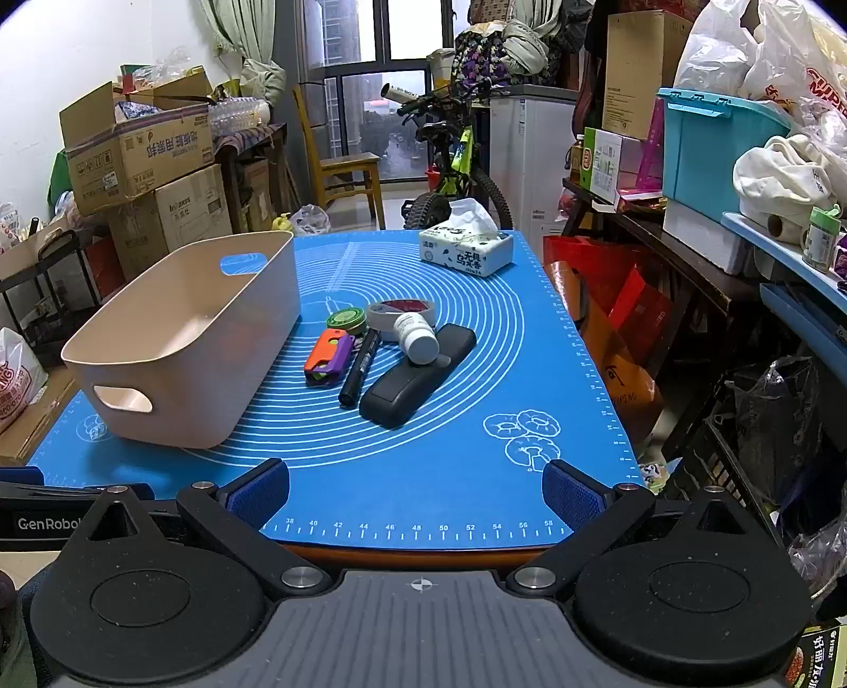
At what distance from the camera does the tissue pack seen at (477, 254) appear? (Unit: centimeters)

Estimated at 57.8 cm.

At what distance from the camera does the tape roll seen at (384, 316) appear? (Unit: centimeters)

Estimated at 44.7 cm.

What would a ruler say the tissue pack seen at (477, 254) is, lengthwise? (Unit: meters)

It measures roughly 0.154 m.

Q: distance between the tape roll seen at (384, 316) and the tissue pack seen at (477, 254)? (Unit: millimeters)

roughly 216 mm

